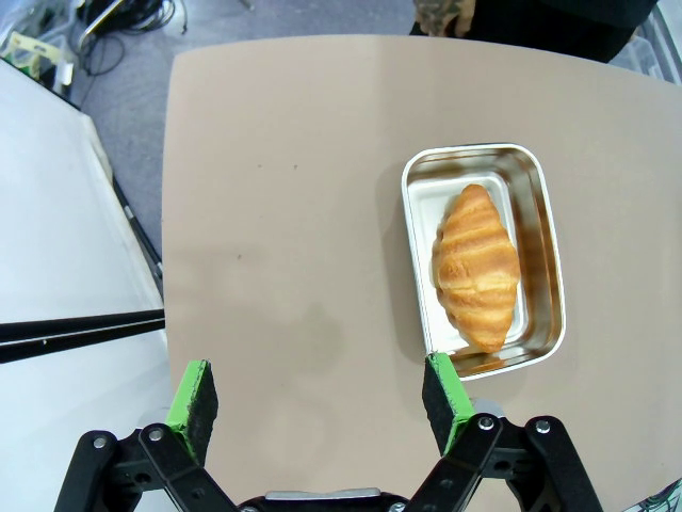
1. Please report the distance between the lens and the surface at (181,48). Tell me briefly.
That's 1.254 metres.
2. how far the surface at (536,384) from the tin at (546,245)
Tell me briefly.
Roughly 0.148 metres in a straight line.
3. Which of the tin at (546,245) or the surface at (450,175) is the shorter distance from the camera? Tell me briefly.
The tin at (546,245) is closer to the camera.
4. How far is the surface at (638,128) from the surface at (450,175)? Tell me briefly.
Approximately 0.283 metres.
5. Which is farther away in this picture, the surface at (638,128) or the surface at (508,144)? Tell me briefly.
The surface at (638,128) lies farther out.
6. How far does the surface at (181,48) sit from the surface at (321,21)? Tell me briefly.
Approximately 0.544 metres.
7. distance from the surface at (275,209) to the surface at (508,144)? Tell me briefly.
The distance is about 0.211 metres.
